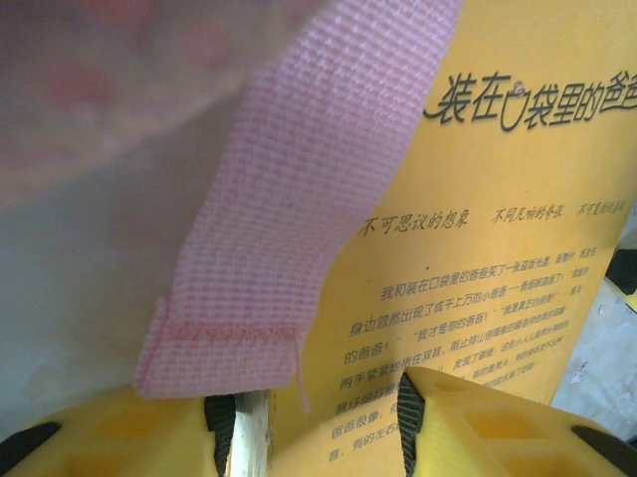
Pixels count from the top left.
more remote of the point at (483, 324) and the point at (150, 187) - the point at (483, 324)
the point at (542, 289) camera depth - 11.9 cm
the pink strap near (300, 199) distance from viewpoint - 6.4 cm
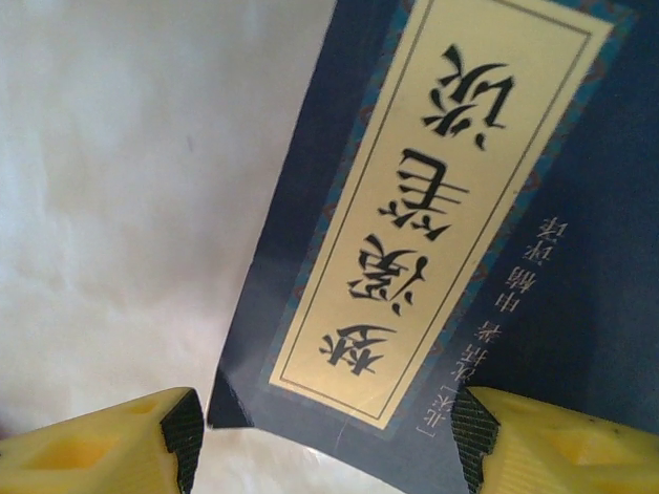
the navy book near (580, 259) camera depth - 7.7 cm
the point at (121, 309) distance from viewpoint - 12.2 cm
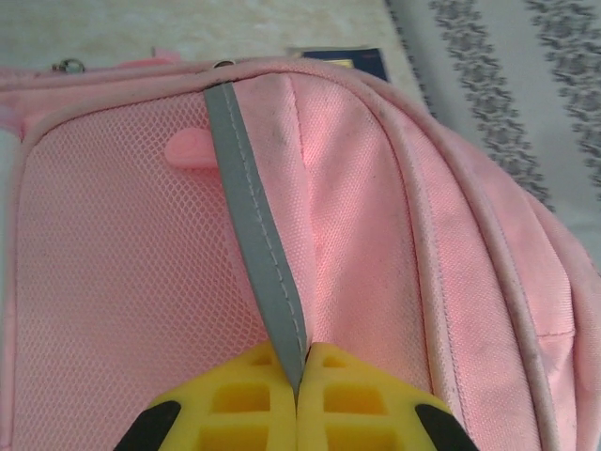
the point at (484, 145) camera depth - 68.6 cm
the point at (238, 41) distance from viewpoint - 43.2 cm
